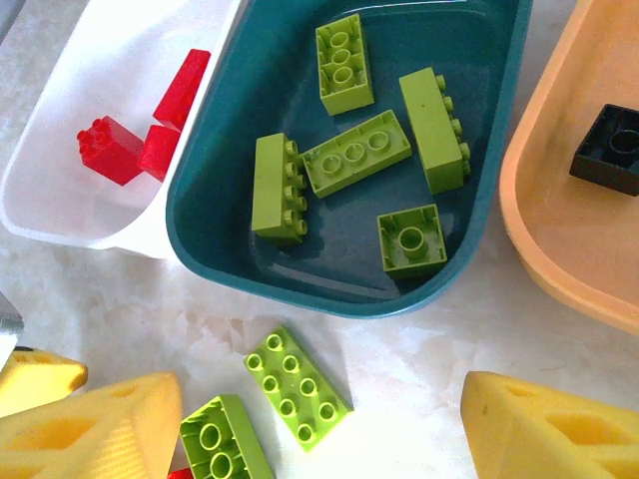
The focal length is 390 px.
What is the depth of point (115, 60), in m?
0.346
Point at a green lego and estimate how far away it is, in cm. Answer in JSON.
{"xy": [444, 155], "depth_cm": 20.0}
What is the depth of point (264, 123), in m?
0.270
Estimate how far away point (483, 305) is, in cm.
20.3
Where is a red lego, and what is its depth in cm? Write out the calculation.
Pixel: (110, 149)
Edge pixels: (96, 170), (126, 129)
Span in the image = √((126 - 96)² + (170 - 129)²) = 51 px
Actual span ≈ 4.0 cm
Depth = focal length × actual span / span in the image = 390 × 4.0 / 51 = 30.6 cm
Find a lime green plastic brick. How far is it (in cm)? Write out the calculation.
Pixel: (373, 145)
Edge pixels: (309, 176), (402, 131)
Span in the image = √((402 - 309)² + (176 - 131)²) = 103 px
Actual span ≈ 6.4 cm
Depth = focal length × actual span / span in the image = 390 × 6.4 / 103 = 24.2 cm
